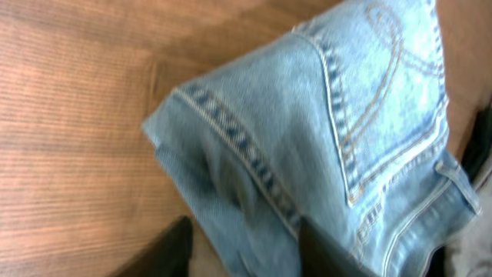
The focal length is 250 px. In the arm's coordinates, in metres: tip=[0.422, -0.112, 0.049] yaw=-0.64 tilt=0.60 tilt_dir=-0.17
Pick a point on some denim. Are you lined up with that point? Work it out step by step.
Denim: pixel (303, 134)
Spot straight below the gripper: (196, 183)
Gap right in the picture ≈ 0.066 m
Gap up in the picture ≈ 0.024 m
Picture right, in the arm's axes = (cos(yaw), sin(yaw)) = (cos(-0.64), sin(-0.64)) = (0.802, -0.597)
Picture up, in the arm's axes = (-sin(yaw), cos(yaw)) = (0.597, 0.802)
Move = gap right × picture right + gap up × picture up = 0.066 × (0.802, -0.597) + 0.024 × (0.597, 0.802) = (0.067, -0.020) m
Goal = tip + move = (0.422, -0.112) + (0.067, -0.020) = (0.489, -0.132) m
Length of the move = √(0.067² + (-0.020)²) = 0.070 m
Lined up (within 0.02 m)? 0.070 ≥ 0.02, so no
